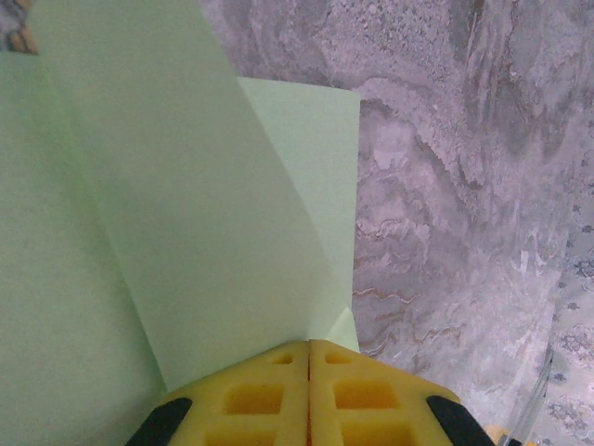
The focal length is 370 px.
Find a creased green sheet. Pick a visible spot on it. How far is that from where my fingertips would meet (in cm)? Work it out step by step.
Where the fingertips would meet: at (306, 360), depth ≈ 9.3 cm
Creased green sheet: at (229, 276), depth ≈ 7.4 cm
Ahead = object depth - fingertip depth = 7.4 - 9.3 = -1.9 cm
Right of the fingertips ≈ -1.6 cm
Down from the fingertips ≈ -2.4 cm
Straight-line distance = sqrt(ahead^2 + right^2 + down^2) = sqrt((-1.9)^2 + (-1.6)^2 + (-2.4)^2) = 3.5 cm
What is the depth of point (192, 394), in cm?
6.5
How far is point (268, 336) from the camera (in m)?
0.085
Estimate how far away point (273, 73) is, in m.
0.076
